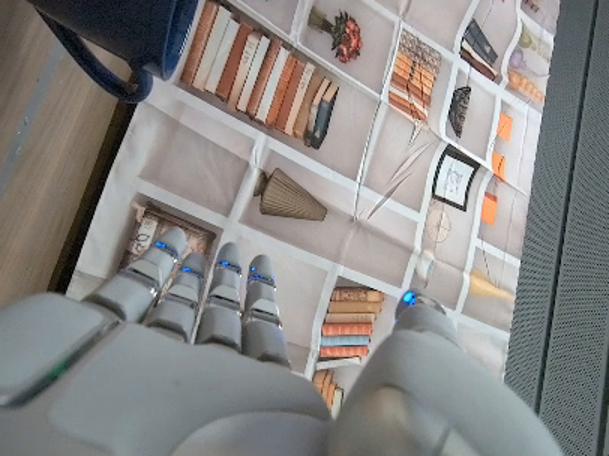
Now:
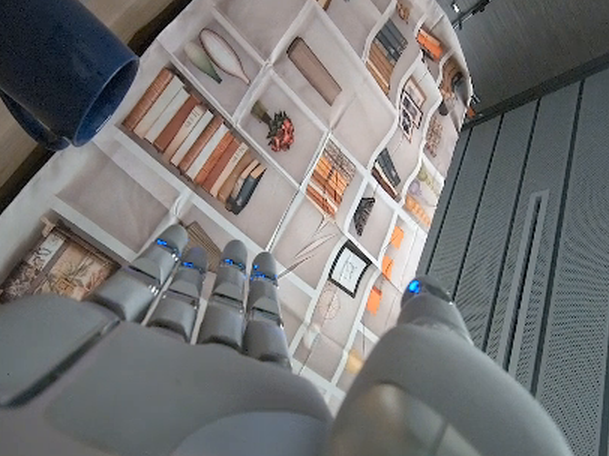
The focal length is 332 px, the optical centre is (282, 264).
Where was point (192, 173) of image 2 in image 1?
[262, 114]
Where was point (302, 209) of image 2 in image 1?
[388, 122]
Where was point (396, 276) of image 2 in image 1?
[511, 174]
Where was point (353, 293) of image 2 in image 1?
[463, 206]
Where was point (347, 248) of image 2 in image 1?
[447, 155]
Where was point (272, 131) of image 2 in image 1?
[336, 39]
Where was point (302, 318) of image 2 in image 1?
[411, 247]
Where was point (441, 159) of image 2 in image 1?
[546, 11]
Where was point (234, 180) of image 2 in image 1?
[307, 110]
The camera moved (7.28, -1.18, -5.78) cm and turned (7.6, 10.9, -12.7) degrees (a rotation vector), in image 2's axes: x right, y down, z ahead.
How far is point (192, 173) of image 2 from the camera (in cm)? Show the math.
Match in image 1: (262, 114)
Lens distortion: small, but non-square pixels can throw off triangulation
Depth by eye: about 63.4 cm
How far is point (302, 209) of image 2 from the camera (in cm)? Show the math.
Match in image 1: (388, 122)
Lens distortion: small, but non-square pixels can throw off triangulation
Depth by eye: about 76.3 cm
